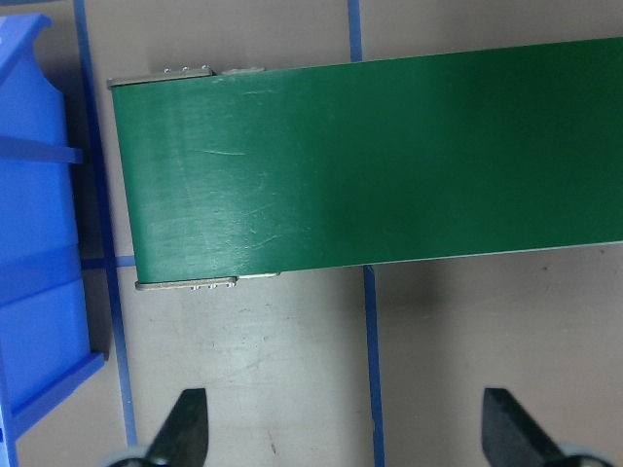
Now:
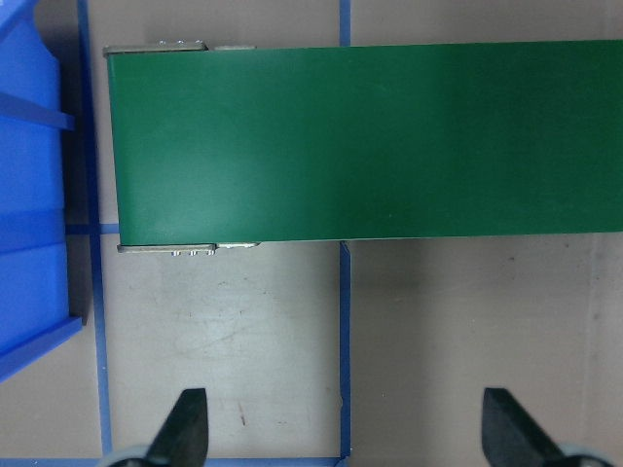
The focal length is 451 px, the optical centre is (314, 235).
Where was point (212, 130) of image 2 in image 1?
[224, 160]
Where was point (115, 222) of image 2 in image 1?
[131, 254]
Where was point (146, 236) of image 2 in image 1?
[163, 273]
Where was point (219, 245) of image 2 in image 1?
[239, 277]
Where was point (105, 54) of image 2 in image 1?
[109, 87]
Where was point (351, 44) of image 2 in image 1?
[363, 54]
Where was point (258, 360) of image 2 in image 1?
[285, 387]
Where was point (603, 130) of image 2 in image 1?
out of view
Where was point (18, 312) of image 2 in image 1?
[39, 358]
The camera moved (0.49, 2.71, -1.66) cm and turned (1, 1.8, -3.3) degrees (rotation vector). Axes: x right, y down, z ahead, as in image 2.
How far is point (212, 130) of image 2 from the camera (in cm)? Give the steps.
Match in image 1: (224, 160)
Lens distortion: small
With the camera's turn undone = (224, 160) rotated by (-1, -1.8, 3.3) degrees = (214, 162)
Shift in y = 162 − 130 = 32 px
Pixels from centre = 162 − 235 = -73 px
Depth = (focal length × move down − pixels from centre × move ahead) ÷ shift = (451 × 2.71 − (-73) × (-1.66)) ÷ 32 = (1222.21 − 121.18) ÷ 32 = 1101.03 ÷ 32 = 34.4 cm
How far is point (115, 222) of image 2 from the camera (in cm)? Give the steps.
Match in image 1: (131, 254)
Lens distortion: small
With the camera's turn undone = (131, 254) rotated by (-1, -1.8, 3.3) degrees = (113, 251)
Shift in y = 251 − 222 = 29 px
Pixels from centre = 251 − 235 = 16 px
Depth = (focal length × move down − pixels from centre × move ahead) ÷ shift = (451 × 2.71 − 16 × (-1.66)) ÷ 29 = (1222.21 − (-26.56)) ÷ 29 = 1248.77 ÷ 29 = 43.1 cm
